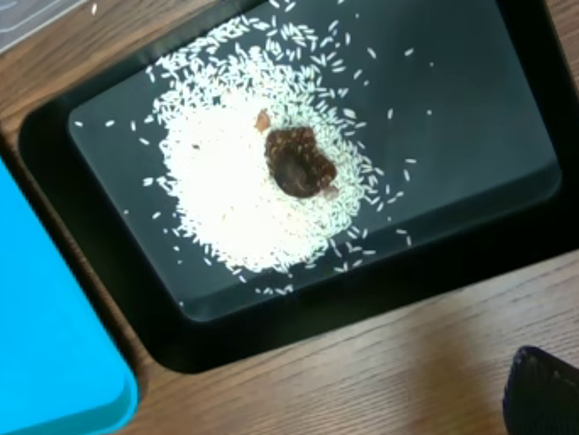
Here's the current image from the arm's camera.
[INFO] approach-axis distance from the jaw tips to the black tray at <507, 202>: 20.2 centimeters
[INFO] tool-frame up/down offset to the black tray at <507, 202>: down 7.1 centimeters
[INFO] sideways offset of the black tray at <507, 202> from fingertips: right 14.8 centimeters
